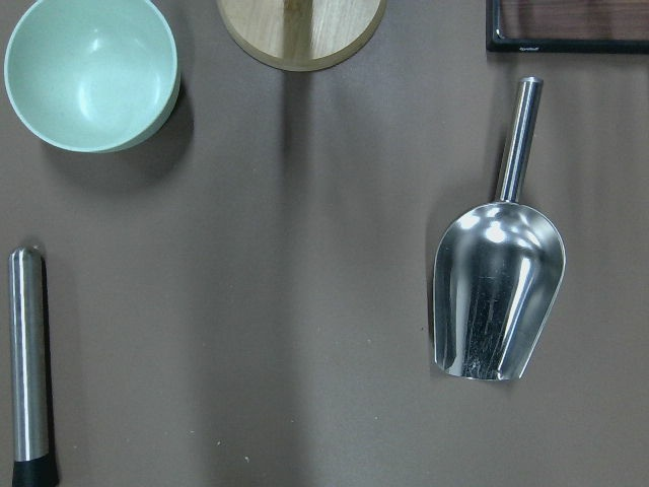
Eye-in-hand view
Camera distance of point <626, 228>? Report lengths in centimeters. Around 39.0 centimetres
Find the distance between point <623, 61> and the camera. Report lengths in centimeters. Around 39.7 centimetres
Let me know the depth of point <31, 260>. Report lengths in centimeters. Around 39.0 centimetres
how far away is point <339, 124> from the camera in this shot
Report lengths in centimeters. Around 40.3 centimetres
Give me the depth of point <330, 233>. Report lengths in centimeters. Around 39.8 centimetres
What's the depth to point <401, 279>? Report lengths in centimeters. Around 39.4 centimetres
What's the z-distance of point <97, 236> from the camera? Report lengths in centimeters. Around 40.4 centimetres
